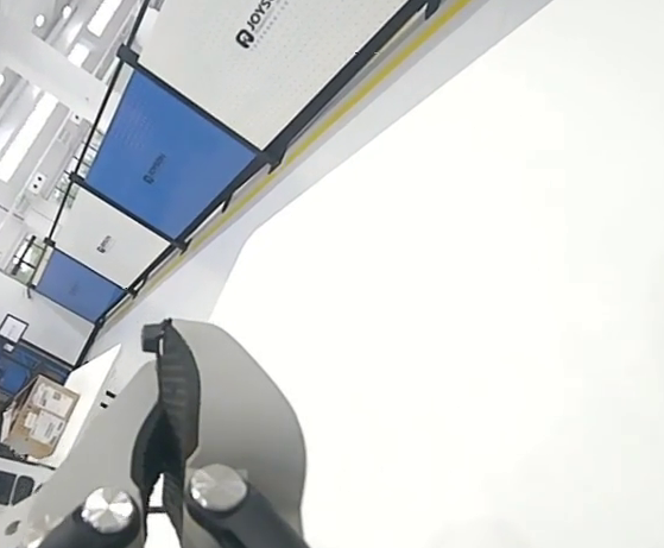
Estimate the distance that separates pixel (214, 142) and pixel (322, 31).
Options: 0.83 metres | 0.43 metres
Answer: 0.83 metres
Estimate the distance that separates pixel (236, 132) and pixel (601, 252).
Options: 2.62 metres | 7.77 metres | 4.51 metres
Answer: 2.62 metres
Estimate the distance that separates pixel (390, 16) and pixel (240, 27).
Options: 0.27 metres | 0.59 metres
Answer: 0.59 metres
Quick one: pixel (568, 188) nearer the lens than pixel (236, 132)?
Options: Yes | No
Answer: Yes
Depth to pixel (601, 252), please.
Options: 0.15 metres | 0.08 metres | 0.04 metres | 0.28 metres
Answer: 0.28 metres
